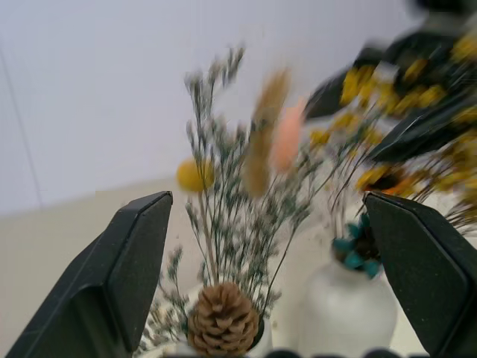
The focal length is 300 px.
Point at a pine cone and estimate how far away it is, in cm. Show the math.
Pixel: (222, 321)
Edge pixels: (193, 306), (254, 337)
Size in the image = √((254 - 193)² + (337 - 306)²) = 68 px
Real size ≈ 4.5 cm
Distance from the camera = focal length · real size / size in the image = 300 · 4.5 / 68 = 19.9 cm
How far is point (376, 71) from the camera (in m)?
0.19
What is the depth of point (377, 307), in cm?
22.7
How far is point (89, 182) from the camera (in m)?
0.62
